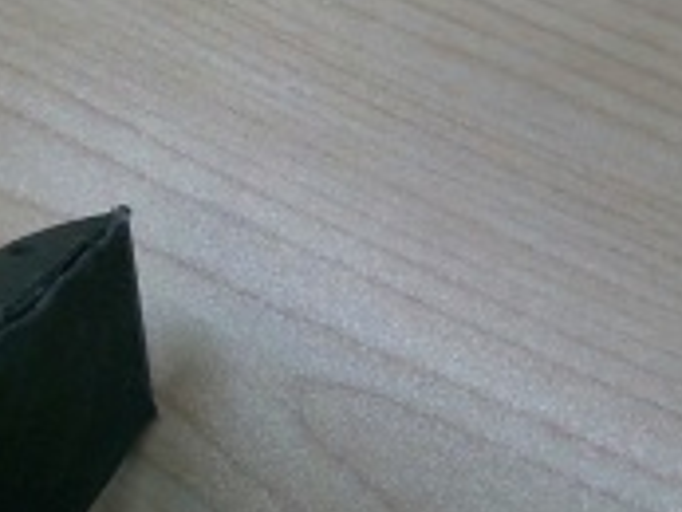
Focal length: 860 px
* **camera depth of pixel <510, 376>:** 10cm
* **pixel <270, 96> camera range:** 12cm
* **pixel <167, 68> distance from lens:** 13cm
